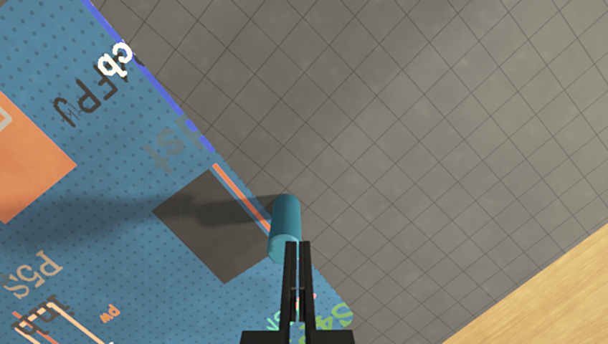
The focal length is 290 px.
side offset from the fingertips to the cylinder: 0.9cm left.
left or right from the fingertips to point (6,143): Left.
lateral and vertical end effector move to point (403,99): 7.9cm right, 7.4cm up.
